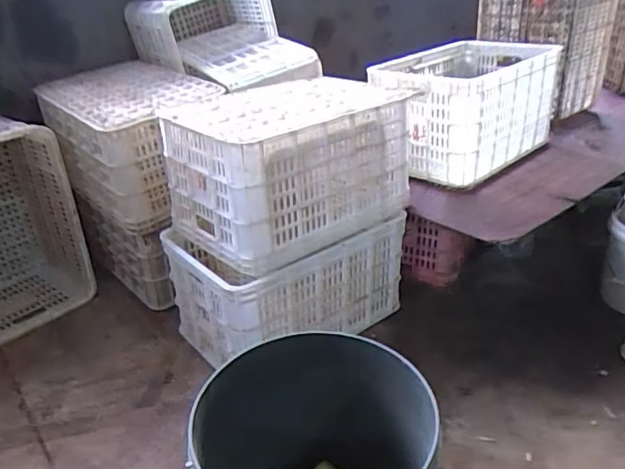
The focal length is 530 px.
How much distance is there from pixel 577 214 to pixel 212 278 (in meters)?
1.467

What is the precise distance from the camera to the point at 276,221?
3.608ft

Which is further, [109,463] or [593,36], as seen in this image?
[593,36]

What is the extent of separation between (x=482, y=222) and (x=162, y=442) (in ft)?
2.869

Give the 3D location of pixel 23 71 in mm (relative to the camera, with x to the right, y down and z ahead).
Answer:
(-879, -496, 1605)

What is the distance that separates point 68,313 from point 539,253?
4.766 ft

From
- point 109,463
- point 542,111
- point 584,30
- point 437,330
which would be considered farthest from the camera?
point 584,30

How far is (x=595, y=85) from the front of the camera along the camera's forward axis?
6.654 feet

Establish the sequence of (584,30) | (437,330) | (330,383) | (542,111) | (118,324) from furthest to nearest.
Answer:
1. (584,30)
2. (542,111)
3. (118,324)
4. (437,330)
5. (330,383)

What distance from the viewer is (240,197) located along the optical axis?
1054mm

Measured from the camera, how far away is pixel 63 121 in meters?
1.449

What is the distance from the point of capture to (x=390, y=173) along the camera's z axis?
1324mm

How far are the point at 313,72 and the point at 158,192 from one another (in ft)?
1.849

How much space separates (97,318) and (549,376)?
1.199m

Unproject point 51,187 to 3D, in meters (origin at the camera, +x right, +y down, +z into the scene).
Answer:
(-0.745, -0.135, 1.505)

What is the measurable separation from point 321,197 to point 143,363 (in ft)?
2.018

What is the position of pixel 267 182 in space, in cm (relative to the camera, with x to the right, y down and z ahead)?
(-8.8, -10.2, 103.7)

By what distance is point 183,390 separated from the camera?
122.5 cm

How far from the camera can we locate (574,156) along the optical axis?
5.315 feet

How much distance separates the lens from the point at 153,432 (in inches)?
44.12

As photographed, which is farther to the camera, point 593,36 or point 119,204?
point 593,36

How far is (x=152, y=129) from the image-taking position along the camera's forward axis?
1291 mm

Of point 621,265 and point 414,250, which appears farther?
point 414,250
